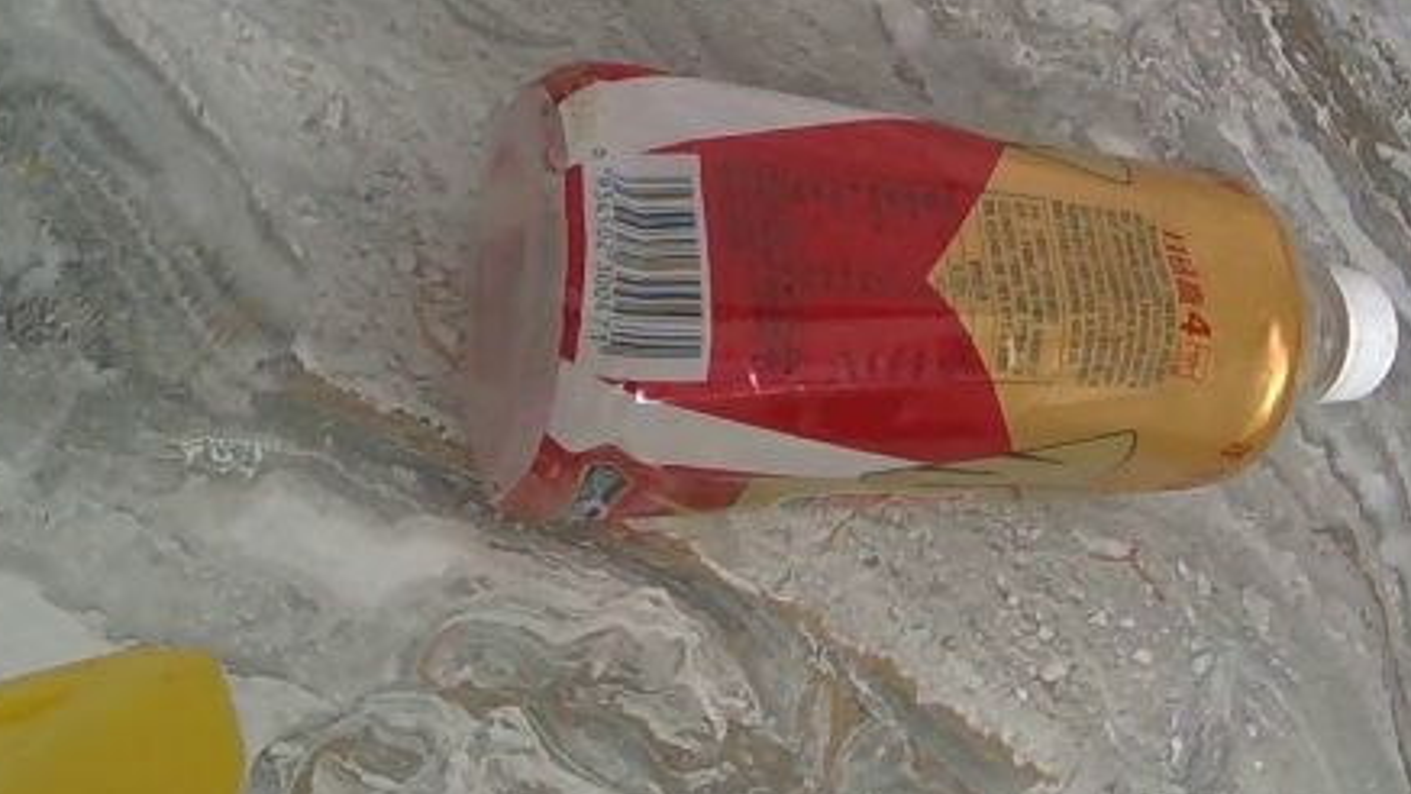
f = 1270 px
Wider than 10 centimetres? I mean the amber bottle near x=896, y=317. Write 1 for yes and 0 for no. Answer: 0
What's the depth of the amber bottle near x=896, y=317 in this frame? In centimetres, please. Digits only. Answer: 18.8
